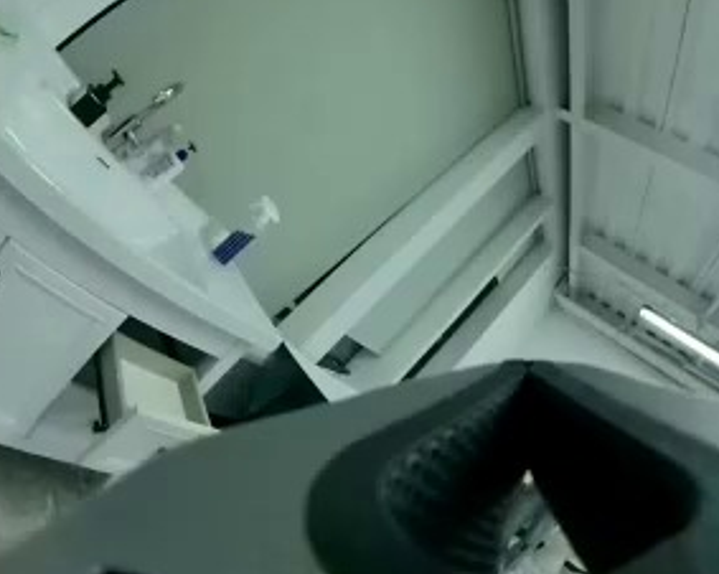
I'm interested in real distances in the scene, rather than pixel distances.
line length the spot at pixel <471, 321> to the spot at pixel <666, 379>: 2.55 m.
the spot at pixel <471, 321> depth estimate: 3.59 m.
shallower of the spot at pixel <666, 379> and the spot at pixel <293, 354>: The spot at pixel <293, 354>.
